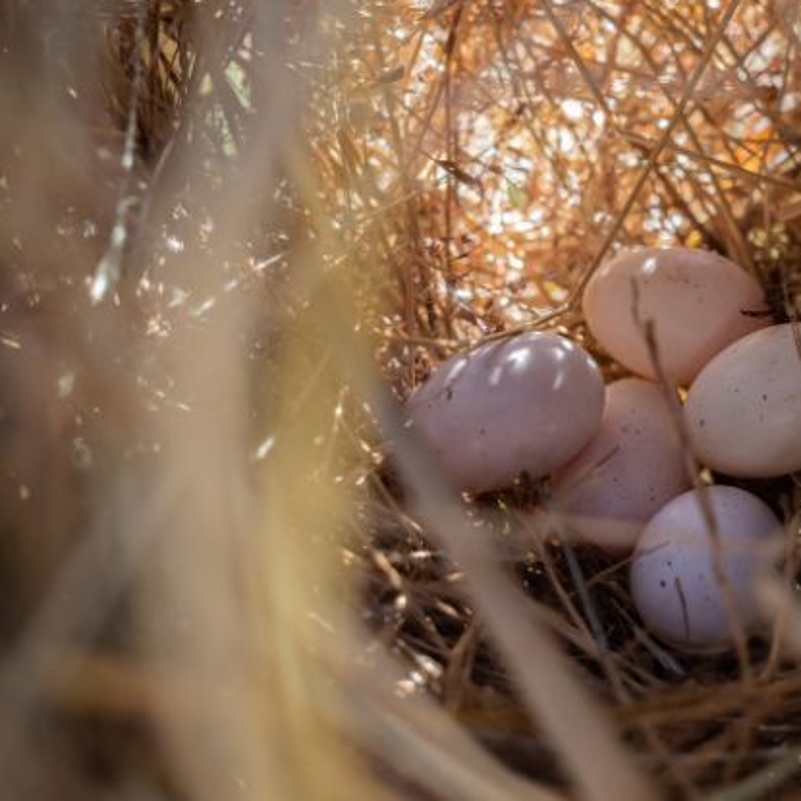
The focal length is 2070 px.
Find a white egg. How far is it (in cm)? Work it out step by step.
Pixel: (508, 410)
Opposite edges: (423, 439), (599, 379)
Size in the image = sqrt((599 - 423)^2 + (439 - 379)^2) = 186 px
Actual size: about 5.1 cm
Distance from the camera = focal length * actual size / size in the image = 2070 * 5.1 / 186 = 56.8 cm
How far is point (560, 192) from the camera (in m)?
0.681
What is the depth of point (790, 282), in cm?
64.8
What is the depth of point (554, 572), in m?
0.560
